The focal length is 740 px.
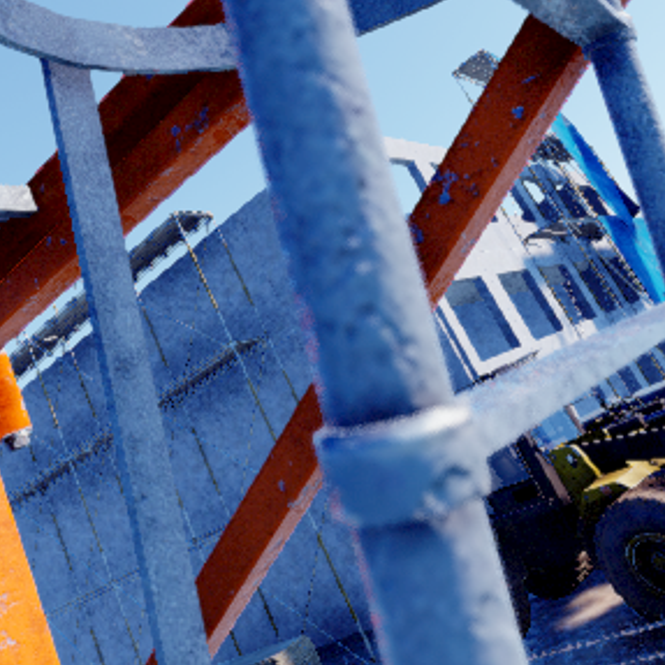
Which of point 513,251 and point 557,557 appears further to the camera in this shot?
point 513,251

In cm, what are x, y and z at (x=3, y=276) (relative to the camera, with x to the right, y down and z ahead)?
(-84, -15, 182)

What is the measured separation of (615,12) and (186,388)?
72.1ft

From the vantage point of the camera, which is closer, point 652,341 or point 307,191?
point 307,191

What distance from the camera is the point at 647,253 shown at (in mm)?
30937

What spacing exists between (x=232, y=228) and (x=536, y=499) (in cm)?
1174

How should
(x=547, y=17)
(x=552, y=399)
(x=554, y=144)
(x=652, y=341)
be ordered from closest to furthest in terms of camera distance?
(x=552, y=399), (x=652, y=341), (x=547, y=17), (x=554, y=144)

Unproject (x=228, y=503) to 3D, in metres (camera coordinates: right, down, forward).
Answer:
(-3.20, 4.95, 22.91)

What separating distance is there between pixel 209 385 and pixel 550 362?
895 inches

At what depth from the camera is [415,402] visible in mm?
256

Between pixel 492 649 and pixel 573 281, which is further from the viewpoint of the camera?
pixel 573 281

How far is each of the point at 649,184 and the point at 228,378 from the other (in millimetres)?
21832

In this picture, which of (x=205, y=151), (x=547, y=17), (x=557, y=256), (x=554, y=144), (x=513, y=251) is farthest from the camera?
(x=554, y=144)

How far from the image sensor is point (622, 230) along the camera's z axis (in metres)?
29.7

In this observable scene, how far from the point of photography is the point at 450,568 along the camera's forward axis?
0.83 feet

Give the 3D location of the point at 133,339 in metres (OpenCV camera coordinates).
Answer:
(-0.24, 0.00, 0.87)

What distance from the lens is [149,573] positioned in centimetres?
83

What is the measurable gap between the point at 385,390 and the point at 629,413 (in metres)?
13.5

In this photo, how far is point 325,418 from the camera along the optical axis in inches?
10.7

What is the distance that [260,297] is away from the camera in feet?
69.9

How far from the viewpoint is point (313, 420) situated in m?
1.26

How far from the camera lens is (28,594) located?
1953 millimetres

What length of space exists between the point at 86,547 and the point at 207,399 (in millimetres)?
8354
